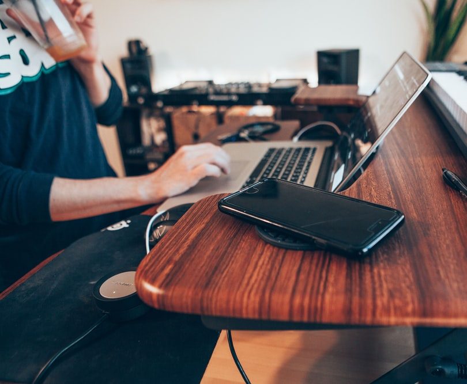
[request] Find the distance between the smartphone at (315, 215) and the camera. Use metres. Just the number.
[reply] 0.482
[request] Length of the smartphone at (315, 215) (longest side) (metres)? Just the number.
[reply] 0.143
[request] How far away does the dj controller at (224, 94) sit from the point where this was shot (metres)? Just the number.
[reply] 1.737
